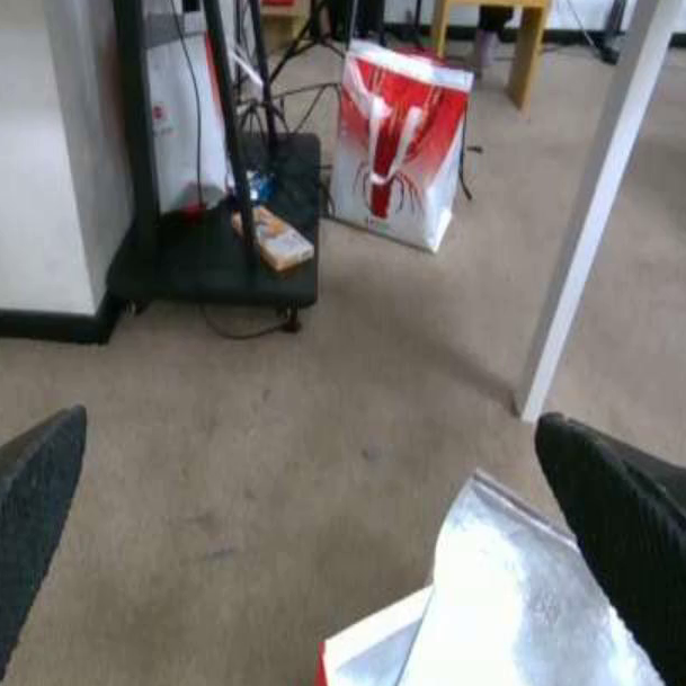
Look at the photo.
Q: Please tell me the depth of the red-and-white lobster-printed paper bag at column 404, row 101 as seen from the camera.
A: I'd estimate 1.209 meters.
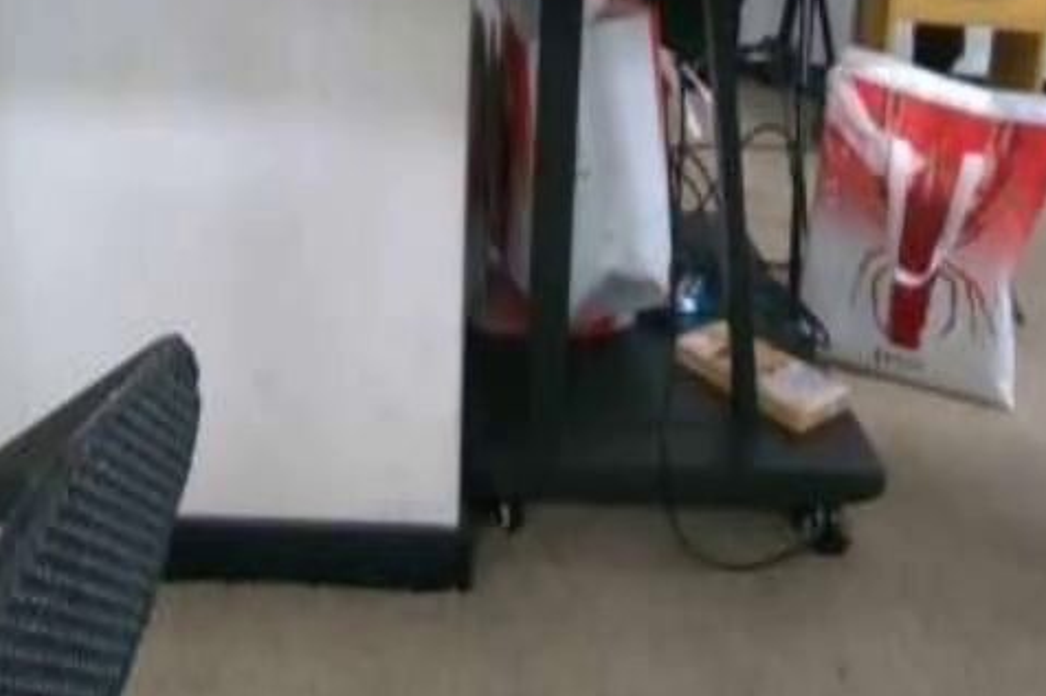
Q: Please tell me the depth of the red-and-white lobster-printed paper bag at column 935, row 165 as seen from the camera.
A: I'd estimate 1.343 meters.
